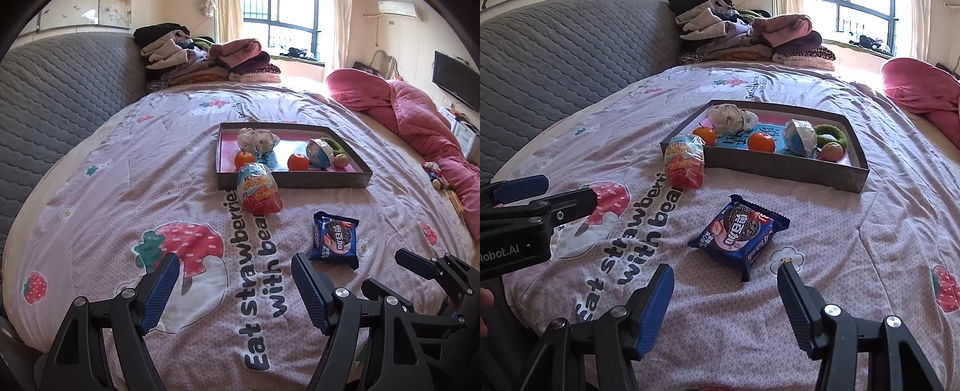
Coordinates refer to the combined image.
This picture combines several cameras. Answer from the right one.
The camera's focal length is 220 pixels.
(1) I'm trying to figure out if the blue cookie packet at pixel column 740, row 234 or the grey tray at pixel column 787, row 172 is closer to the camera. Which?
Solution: Going with the blue cookie packet.
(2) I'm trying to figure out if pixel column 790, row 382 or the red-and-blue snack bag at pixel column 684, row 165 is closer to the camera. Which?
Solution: Going with pixel column 790, row 382.
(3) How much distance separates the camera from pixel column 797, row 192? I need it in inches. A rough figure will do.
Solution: It's roughly 10in from the lens.
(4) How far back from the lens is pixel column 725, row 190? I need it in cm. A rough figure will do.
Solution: The depth is 27cm.
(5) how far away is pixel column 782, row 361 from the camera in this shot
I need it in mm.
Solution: About 121mm from the camera.
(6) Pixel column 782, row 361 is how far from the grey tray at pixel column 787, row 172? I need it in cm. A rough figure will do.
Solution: That's roughly 22cm.
